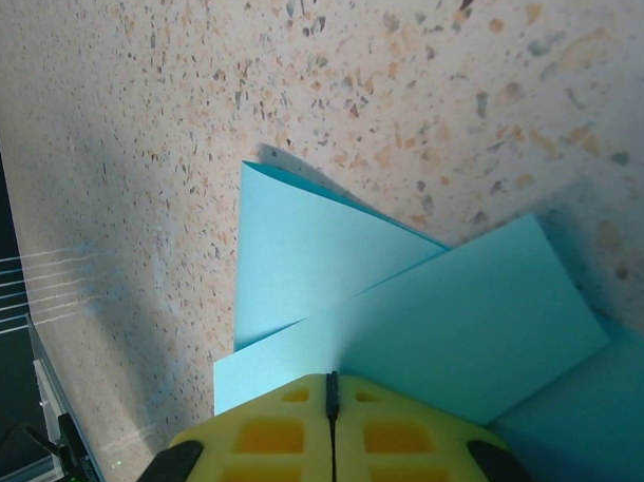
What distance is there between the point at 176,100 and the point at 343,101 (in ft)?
0.241

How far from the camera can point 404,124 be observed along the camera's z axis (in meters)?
0.070

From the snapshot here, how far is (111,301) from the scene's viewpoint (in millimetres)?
235

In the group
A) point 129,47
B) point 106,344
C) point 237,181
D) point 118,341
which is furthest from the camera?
point 106,344

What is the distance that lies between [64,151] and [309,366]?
0.232 meters

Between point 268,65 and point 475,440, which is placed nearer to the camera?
point 475,440

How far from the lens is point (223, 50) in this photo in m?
0.106

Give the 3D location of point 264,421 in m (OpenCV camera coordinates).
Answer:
(-0.010, 0.031, 0.070)

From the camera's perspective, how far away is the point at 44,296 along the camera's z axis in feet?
1.422

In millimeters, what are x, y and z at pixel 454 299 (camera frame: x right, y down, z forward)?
(22, 10, 68)

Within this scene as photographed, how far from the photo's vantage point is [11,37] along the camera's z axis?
315 millimetres

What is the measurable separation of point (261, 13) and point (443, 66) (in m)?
0.050

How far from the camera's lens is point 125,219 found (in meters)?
0.190

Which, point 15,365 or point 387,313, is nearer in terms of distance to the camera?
point 387,313

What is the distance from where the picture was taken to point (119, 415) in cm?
27.4

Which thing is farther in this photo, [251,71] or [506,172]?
[251,71]

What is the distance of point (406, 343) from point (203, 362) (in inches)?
3.94

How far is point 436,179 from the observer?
0.222 ft

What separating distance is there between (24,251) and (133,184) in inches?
16.62

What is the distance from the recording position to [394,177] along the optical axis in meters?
0.074

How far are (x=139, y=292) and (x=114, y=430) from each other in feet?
0.538

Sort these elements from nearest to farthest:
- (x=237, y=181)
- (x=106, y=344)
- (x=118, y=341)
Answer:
(x=237, y=181) → (x=118, y=341) → (x=106, y=344)

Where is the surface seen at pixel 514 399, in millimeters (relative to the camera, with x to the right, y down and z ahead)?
(30, 25, 64)
